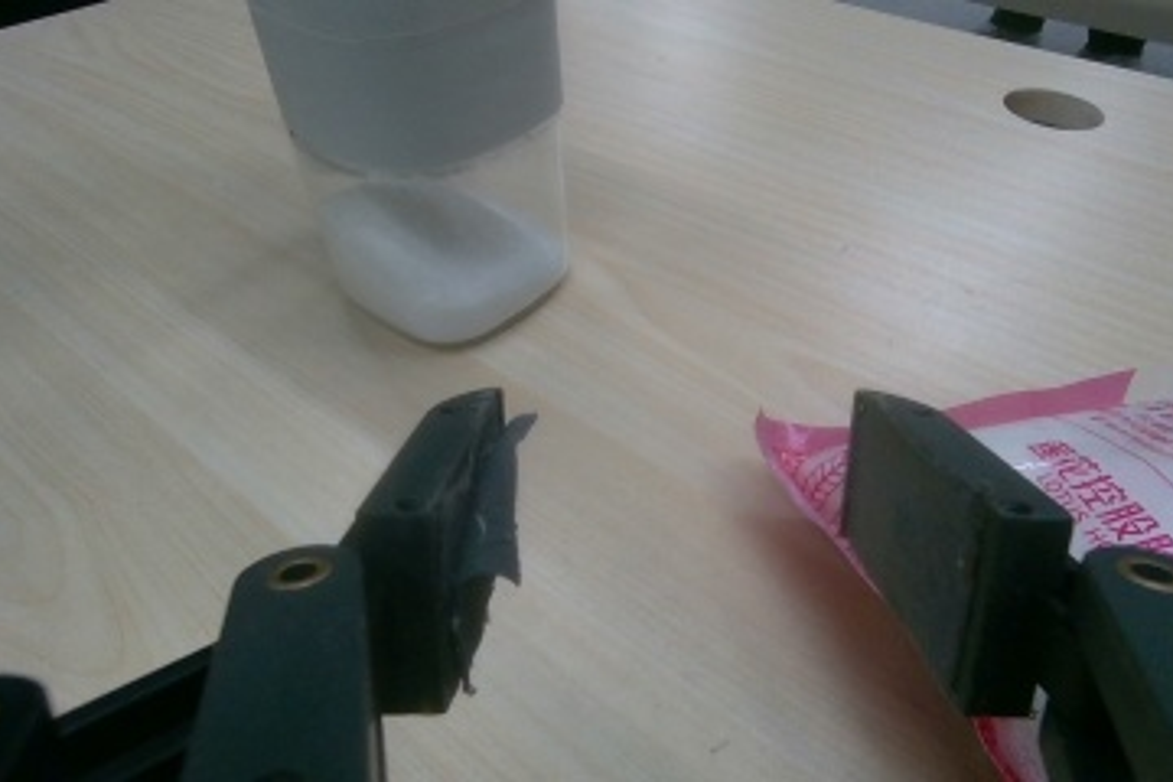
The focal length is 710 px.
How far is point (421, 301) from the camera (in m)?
0.23
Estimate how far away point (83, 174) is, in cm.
32.1
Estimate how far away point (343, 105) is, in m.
0.18
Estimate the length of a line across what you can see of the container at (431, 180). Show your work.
Physical size ≈ 7.8 cm
Opposite edges: (308, 173), (562, 167)
Size in pixels = √((562 − 308)² + (173 − 167)²) = 254 px
